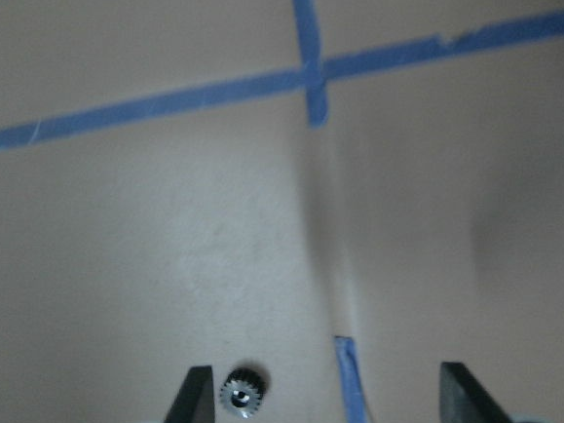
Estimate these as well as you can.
Point (194, 176) is at a depth of 23.4 cm.
Looking through the camera, point (14, 53) is about 23.1 cm away.
Measured from the camera, point (28, 128) is 23.7 cm away.
